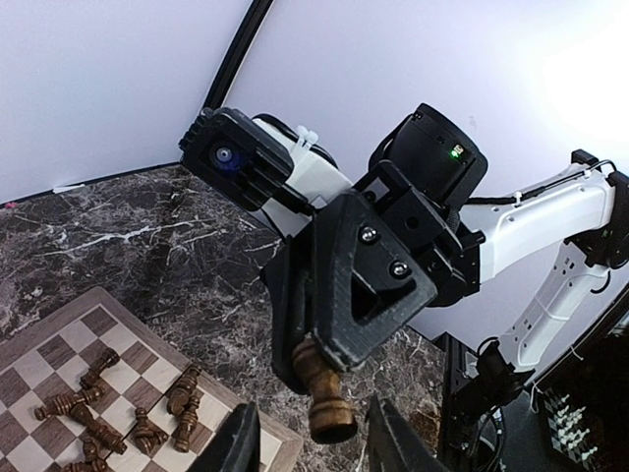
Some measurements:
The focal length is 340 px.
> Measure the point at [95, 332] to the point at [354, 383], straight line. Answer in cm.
34.2
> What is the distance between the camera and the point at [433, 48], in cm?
53.8
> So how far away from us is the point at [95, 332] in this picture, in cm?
28.8
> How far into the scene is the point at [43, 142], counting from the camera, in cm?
39.6
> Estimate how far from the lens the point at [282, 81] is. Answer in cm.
66.8
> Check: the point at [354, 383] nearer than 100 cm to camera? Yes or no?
yes
